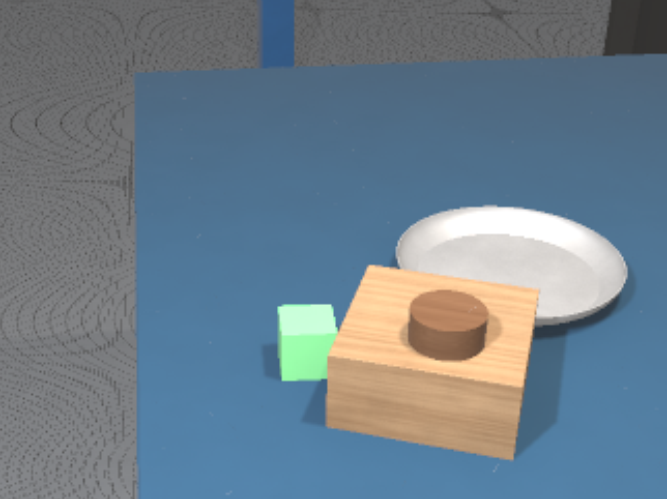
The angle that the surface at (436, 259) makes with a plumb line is 89 deg.
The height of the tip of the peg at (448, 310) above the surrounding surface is 22 millimeters.
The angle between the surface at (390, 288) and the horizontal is 0 deg.
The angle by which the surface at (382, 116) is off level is 0 deg.
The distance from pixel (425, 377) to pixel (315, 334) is 96 millimeters.
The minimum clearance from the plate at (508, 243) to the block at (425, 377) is 14 millimeters.
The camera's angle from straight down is 61 deg.
